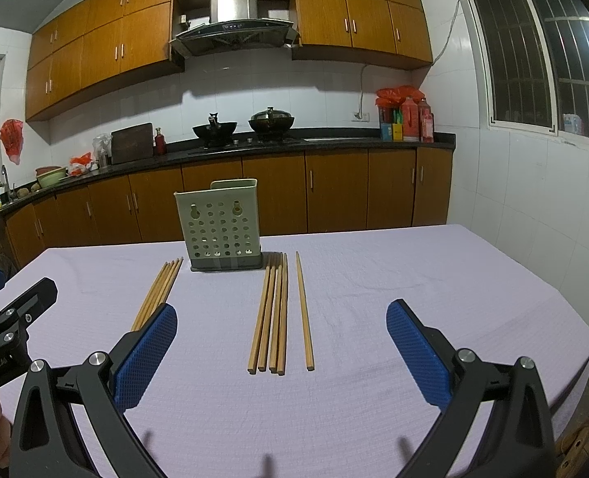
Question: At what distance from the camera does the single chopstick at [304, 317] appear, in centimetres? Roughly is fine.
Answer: Its depth is about 31 cm.

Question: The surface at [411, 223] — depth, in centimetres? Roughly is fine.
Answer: Around 178 cm.

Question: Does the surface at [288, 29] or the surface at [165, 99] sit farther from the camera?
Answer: I think the surface at [165, 99].

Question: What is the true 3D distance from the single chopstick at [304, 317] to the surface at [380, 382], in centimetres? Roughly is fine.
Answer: My estimate is 13 cm.

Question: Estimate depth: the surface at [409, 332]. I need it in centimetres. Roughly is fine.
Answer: Depth: 9 cm.

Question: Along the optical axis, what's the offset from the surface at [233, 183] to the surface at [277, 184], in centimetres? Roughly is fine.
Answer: It's 110 cm farther away.

